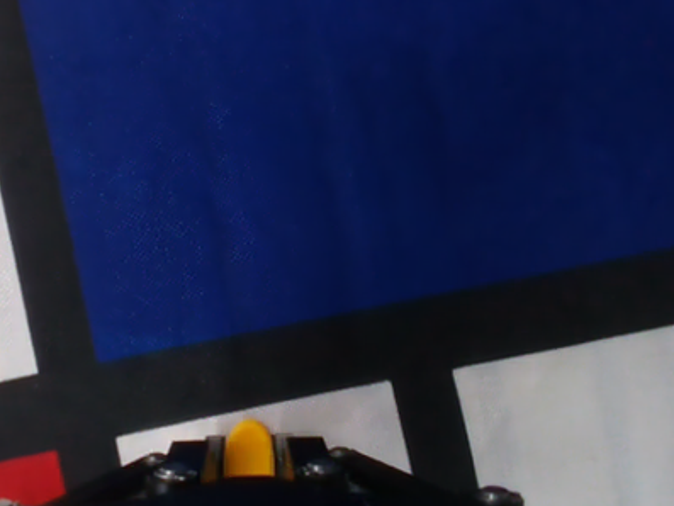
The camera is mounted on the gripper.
For this image, determine the depth of the spot at [438, 224]. (in cm) A rough figure will do.
=> 27 cm
What depth would a depth sensor at the camera report for the spot at [84, 114] (cm)? A rough figure will do.
=> 26 cm
Guess how far the spot at [128, 116] is from the lens. (in cm) A rough figure will do.
=> 27 cm
In three-dimensional space, how far apart are the spot at [84, 114] and the spot at [438, 224] (cm)? A rough figure will do.
=> 13 cm
So how far is the spot at [128, 116] from the spot at [528, 163] (cm)? A rough figure will do.
=> 14 cm
What depth would a depth sensor at the camera report for the spot at [109, 384] (cm)? A rough figure will do.
=> 26 cm
